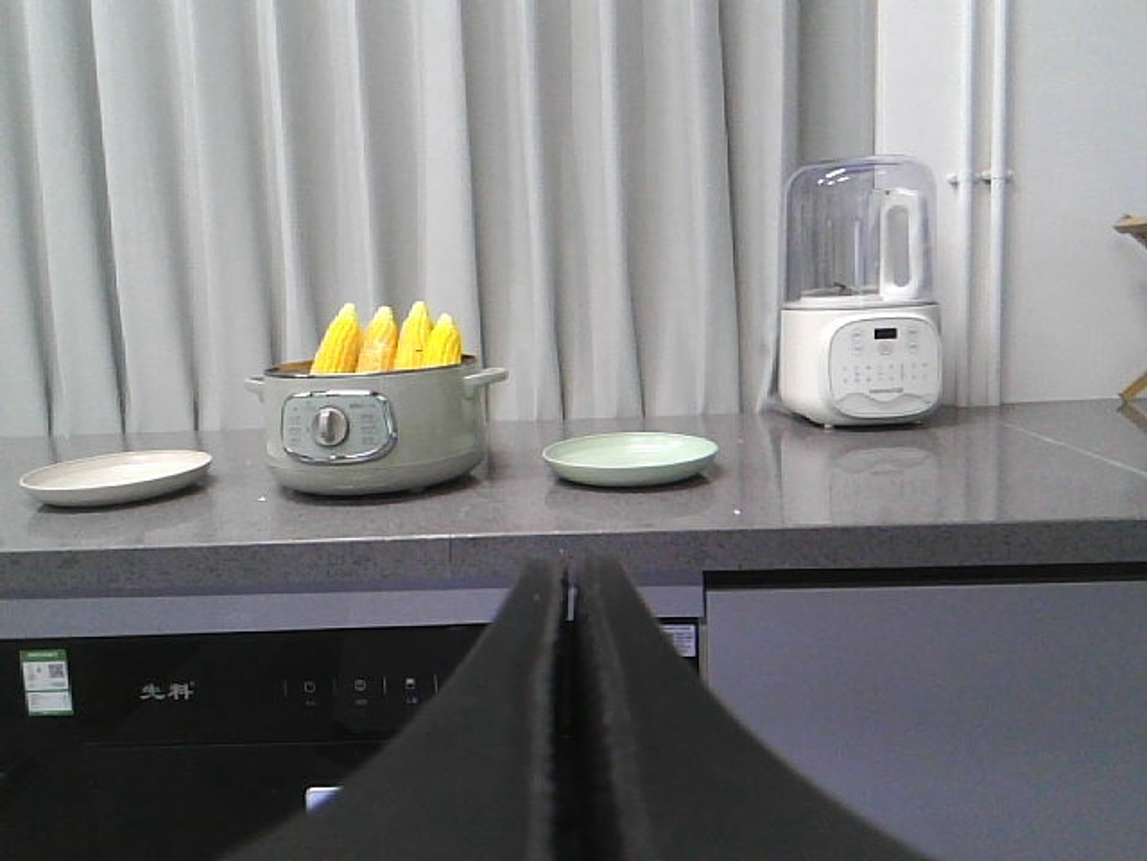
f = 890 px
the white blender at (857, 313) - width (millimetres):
213
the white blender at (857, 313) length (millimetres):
356
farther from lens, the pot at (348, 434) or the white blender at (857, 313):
white blender
